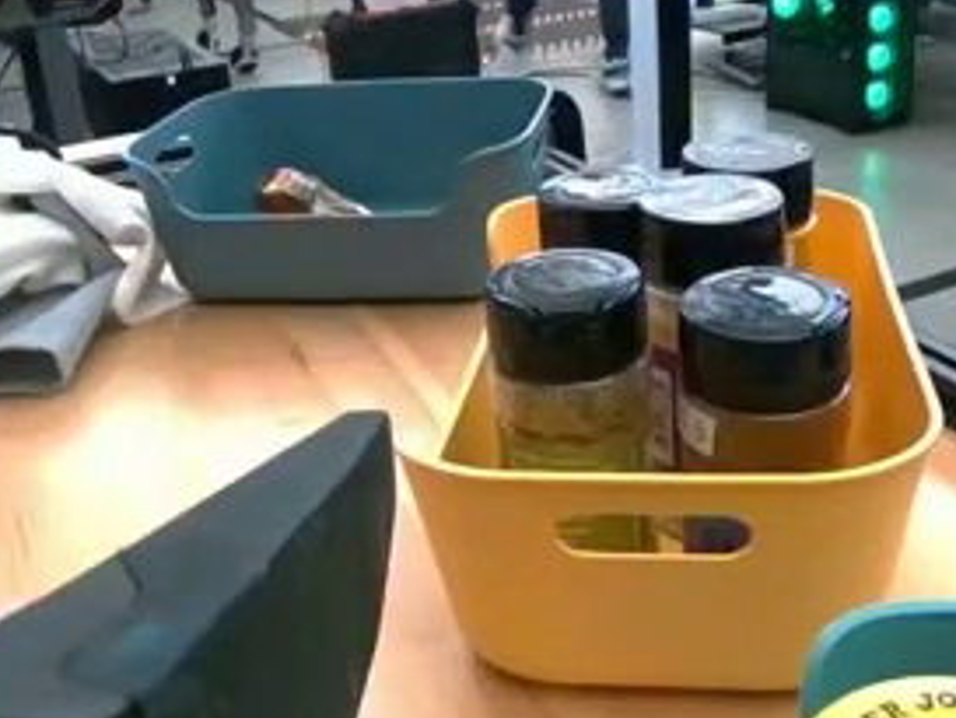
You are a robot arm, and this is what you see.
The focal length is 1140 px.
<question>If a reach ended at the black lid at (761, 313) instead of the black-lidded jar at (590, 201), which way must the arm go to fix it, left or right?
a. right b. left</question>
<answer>b. left</answer>
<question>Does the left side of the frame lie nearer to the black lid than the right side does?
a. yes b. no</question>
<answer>b. no</answer>
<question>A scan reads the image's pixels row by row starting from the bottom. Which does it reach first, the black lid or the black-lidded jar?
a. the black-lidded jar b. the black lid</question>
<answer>b. the black lid</answer>
